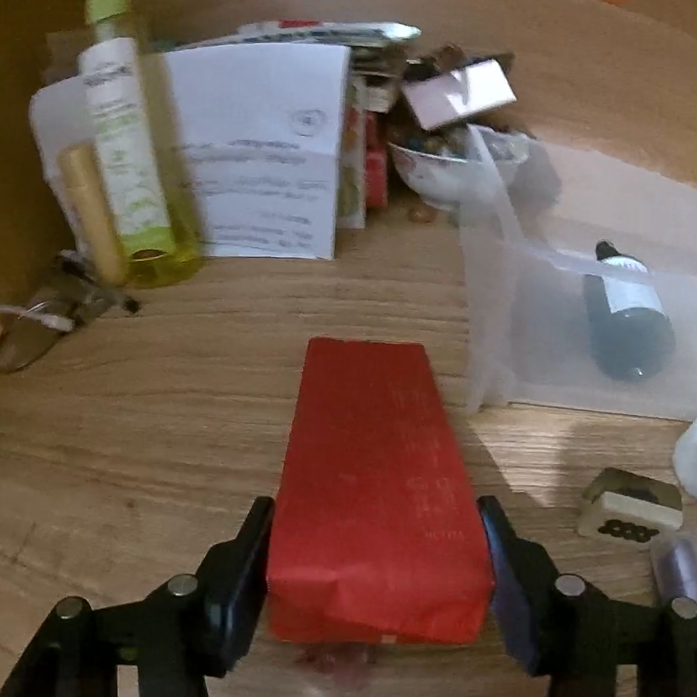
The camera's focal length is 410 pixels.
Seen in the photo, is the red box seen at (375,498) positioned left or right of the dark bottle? left
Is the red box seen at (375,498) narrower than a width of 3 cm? no
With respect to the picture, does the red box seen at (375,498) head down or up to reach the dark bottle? up
